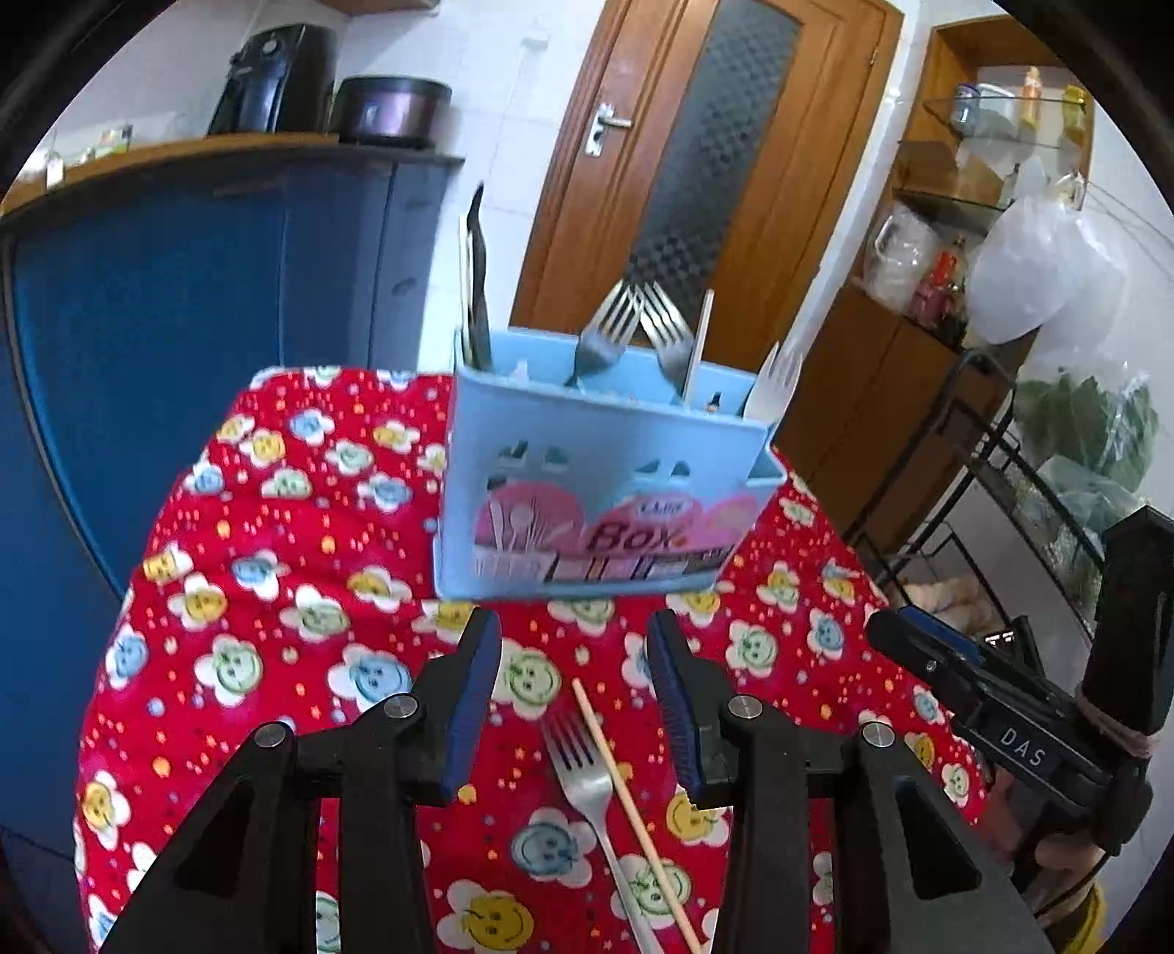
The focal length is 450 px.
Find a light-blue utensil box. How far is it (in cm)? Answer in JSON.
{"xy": [601, 492], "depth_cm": 20.5}
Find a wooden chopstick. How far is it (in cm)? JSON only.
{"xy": [580, 693], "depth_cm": 21.1}
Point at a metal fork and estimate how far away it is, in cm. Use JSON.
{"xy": [613, 326], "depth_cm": 22.4}
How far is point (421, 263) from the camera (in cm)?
114.7
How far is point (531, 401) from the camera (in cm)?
17.1
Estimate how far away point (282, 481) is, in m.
0.274
